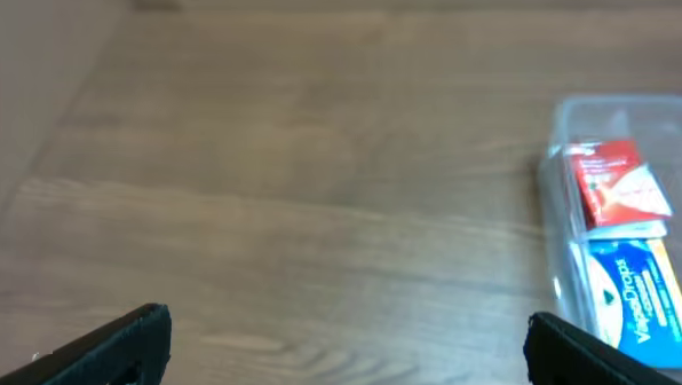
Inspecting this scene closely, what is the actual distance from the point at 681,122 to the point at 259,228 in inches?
17.98

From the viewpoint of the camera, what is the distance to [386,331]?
0.378m

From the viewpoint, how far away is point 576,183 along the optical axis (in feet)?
1.124

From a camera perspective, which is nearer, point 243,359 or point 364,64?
point 243,359

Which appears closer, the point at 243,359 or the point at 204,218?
the point at 243,359

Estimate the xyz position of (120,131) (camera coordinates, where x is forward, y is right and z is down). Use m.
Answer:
(0.568, -0.335, -0.093)

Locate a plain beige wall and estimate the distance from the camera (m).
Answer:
(37, 80), 0.562 m

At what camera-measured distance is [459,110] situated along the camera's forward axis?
1.619 feet

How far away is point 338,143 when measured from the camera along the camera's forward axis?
49.7 cm

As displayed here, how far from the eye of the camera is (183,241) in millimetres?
462

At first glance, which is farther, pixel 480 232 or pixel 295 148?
pixel 295 148

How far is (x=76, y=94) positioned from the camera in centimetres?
62.3

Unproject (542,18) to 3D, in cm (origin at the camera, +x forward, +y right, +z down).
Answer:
(55.2, 30.5, -26.2)

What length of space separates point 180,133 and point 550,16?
58.0 centimetres

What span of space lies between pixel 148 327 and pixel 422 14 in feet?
2.043

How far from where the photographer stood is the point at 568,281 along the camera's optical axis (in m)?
0.369

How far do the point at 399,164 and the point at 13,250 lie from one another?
0.521 metres

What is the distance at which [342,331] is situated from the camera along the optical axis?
384 millimetres
